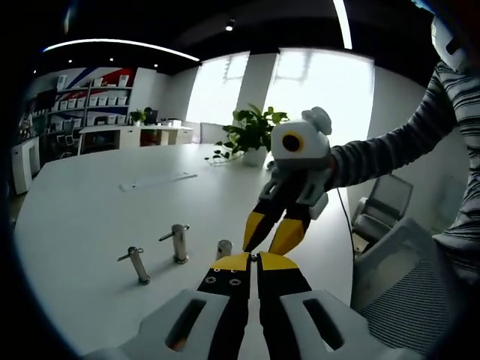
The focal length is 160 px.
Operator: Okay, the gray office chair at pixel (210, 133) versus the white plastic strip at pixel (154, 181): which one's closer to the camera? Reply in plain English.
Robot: Closer: the white plastic strip
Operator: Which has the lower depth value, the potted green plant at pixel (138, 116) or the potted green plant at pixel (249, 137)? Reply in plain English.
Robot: The potted green plant at pixel (249, 137), by the look of it.
